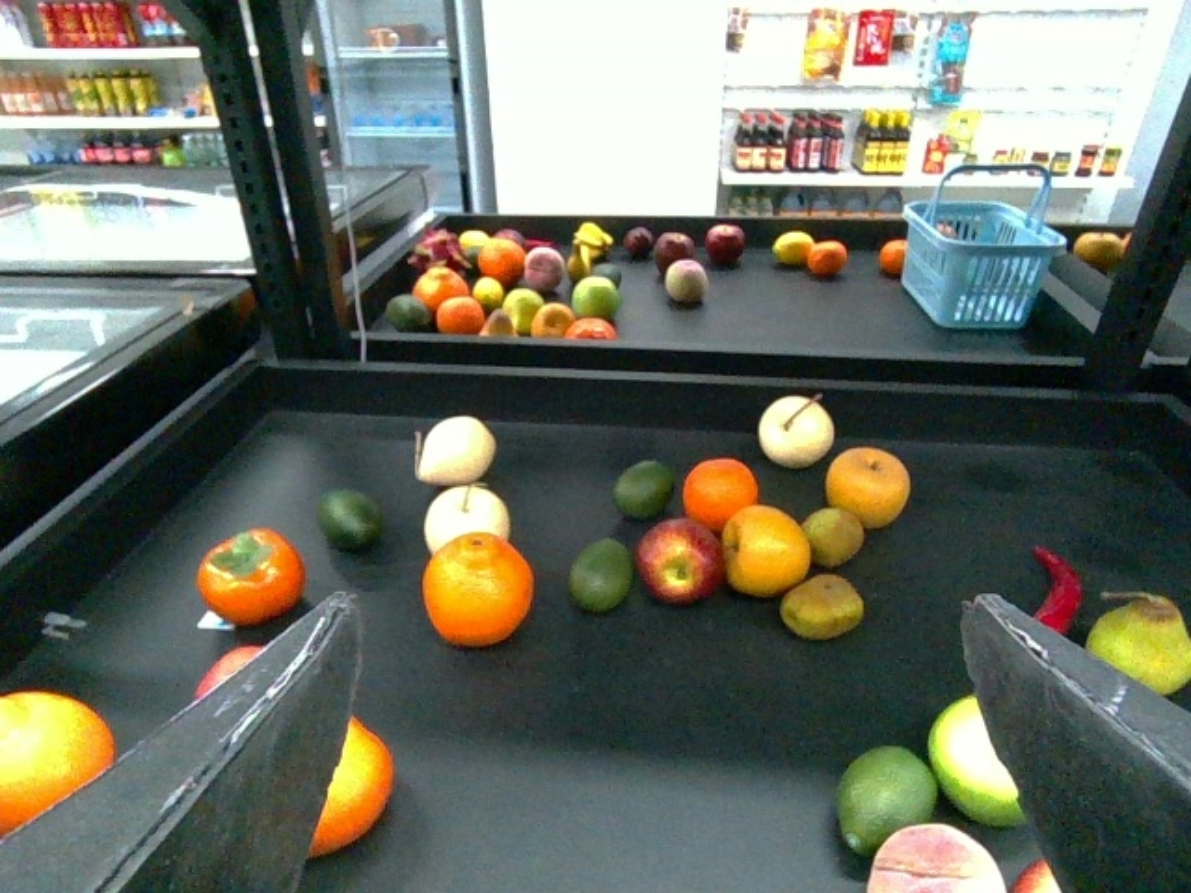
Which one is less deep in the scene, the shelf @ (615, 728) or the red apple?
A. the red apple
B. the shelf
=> B
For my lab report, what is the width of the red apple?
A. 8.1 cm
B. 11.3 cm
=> A
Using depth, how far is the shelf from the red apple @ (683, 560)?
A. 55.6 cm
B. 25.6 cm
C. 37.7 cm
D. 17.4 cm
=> D
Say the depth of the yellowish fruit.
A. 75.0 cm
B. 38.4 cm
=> A
